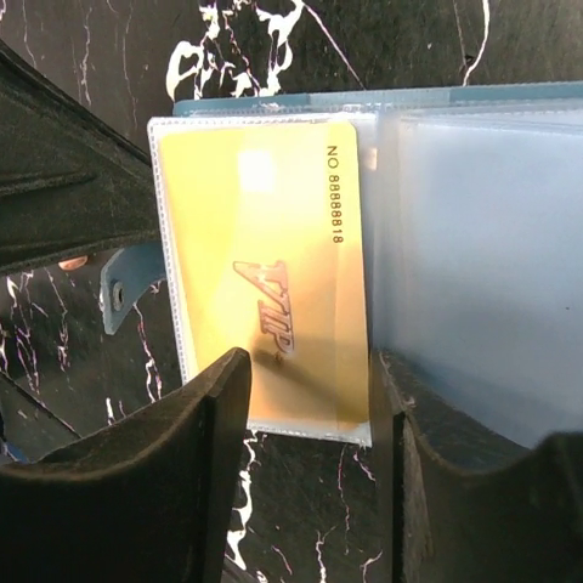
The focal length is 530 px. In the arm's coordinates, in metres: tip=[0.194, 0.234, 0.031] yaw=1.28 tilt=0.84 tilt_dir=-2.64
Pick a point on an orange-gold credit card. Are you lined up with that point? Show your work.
Orange-gold credit card: pixel (259, 199)
Going straight down, the gripper lands at: (306, 359)
Gap right in the picture ≈ -0.011 m
Gap up in the picture ≈ 0.045 m
Picture right, in the arm's axes = (cos(yaw), sin(yaw)) = (cos(1.28), sin(1.28)) = (0.287, 0.958)
Picture up, in the arm's axes = (-sin(yaw), cos(yaw)) = (-0.958, 0.287)
Move = gap right × picture right + gap up × picture up = -0.011 × (0.287, 0.958) + 0.045 × (-0.958, 0.287) = (-0.046, 0.002) m
Goal = tip + move = (0.194, 0.234) + (-0.046, 0.002) = (0.148, 0.236) m
Length of the move = √((-0.046)² + 0.002²) = 0.046 m
Lined up (within 0.02 m)? 0.046 ≥ 0.02, so no
